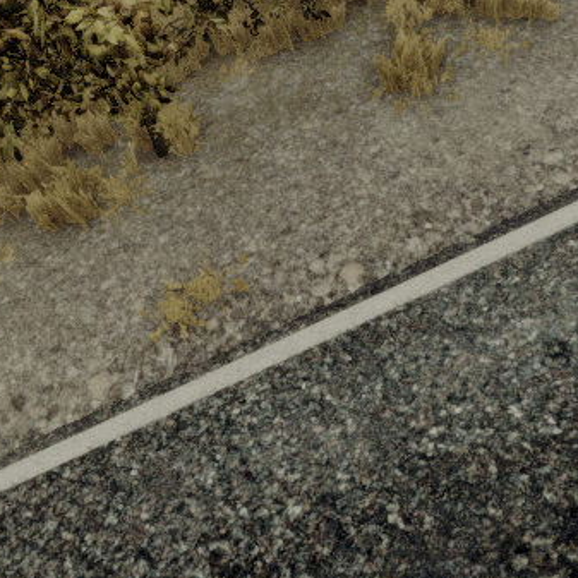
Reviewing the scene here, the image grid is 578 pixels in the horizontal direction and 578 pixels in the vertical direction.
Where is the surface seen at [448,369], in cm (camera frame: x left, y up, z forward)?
(-96, -49, 325)

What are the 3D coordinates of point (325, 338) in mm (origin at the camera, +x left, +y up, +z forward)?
(-242, -339, 3598)

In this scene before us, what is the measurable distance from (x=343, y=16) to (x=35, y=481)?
5127mm

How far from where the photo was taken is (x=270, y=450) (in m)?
3.20

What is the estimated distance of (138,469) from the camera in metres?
3.33

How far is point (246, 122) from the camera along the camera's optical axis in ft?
17.4

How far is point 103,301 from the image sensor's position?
14.5ft

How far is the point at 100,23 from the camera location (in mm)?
2343

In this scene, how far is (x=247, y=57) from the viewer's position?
234 inches

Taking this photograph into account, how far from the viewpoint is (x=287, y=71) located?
563cm

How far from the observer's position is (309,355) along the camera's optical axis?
3544 millimetres

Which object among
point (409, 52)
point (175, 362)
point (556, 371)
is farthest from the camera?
point (409, 52)

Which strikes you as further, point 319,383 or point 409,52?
point 409,52

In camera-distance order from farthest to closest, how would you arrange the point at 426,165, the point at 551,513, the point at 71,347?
the point at 426,165 > the point at 71,347 > the point at 551,513

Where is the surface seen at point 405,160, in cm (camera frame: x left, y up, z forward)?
(-97, 104, 459)

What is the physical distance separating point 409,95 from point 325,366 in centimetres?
284

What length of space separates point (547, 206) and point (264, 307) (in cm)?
214

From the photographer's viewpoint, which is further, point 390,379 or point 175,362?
point 175,362

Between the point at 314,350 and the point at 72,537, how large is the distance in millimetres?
1828

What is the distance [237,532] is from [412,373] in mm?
1374

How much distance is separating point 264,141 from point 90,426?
2.89 m

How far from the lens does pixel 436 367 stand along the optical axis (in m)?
3.28

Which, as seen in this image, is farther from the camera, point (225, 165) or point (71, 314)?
point (225, 165)
